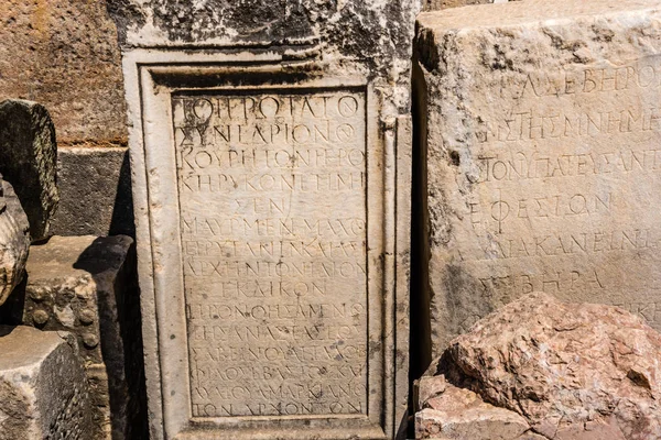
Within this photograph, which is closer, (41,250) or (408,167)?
(408,167)

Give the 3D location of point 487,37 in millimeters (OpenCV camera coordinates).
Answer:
(593, -689, 3213)

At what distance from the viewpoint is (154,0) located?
3.20 m

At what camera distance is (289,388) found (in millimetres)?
3689

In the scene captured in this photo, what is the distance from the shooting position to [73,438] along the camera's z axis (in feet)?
12.0

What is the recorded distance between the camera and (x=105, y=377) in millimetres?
3865

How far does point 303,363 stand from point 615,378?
1.51 m

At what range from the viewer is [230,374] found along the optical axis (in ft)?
12.1

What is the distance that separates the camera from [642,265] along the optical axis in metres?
3.47

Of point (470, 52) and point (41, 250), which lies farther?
point (41, 250)

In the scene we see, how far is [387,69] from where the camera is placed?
10.8 feet

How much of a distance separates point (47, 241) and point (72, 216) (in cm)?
42

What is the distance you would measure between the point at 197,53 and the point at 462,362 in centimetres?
154

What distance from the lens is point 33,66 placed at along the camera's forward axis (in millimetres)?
4688

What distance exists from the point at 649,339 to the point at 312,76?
1559 mm

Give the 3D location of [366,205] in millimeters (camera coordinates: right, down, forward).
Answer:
(145, -60, 3451)

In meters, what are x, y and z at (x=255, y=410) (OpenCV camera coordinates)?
(-0.33, 0.84, 3.72)

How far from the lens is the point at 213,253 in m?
3.51

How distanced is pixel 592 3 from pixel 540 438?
1803 mm

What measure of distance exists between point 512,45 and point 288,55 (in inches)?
33.6
